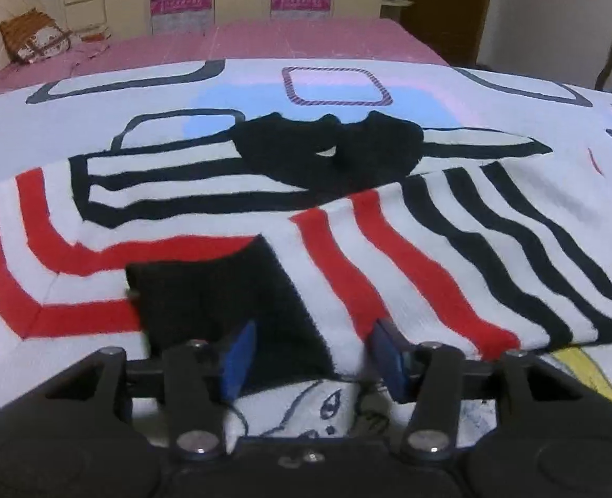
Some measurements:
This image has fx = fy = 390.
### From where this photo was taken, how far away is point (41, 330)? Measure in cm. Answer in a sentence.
The distance between the lens and point (41, 330) is 14.5 centimeters.

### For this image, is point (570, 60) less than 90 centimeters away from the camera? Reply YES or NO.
NO.

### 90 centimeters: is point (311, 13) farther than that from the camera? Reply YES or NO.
YES.

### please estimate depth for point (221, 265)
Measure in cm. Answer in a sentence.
The z-distance from the camera to point (221, 265) is 18.0 centimeters.

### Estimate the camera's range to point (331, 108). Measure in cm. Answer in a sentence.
Seen from the camera, point (331, 108) lies at a depth of 34.1 centimeters.

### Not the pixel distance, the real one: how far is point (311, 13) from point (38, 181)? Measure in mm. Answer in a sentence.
The vector from point (311, 13) to point (38, 181) has a length of 2418 millimeters.

